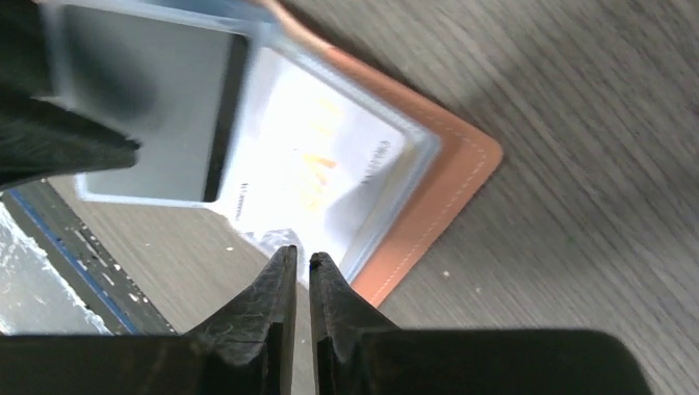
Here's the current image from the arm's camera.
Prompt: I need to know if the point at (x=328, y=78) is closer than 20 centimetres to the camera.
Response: yes

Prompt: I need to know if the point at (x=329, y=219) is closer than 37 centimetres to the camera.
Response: yes

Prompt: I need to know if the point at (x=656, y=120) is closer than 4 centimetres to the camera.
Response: no

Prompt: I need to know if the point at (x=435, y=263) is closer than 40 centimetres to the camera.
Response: yes

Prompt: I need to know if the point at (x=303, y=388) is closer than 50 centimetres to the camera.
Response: yes

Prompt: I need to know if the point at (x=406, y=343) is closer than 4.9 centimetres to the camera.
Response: yes

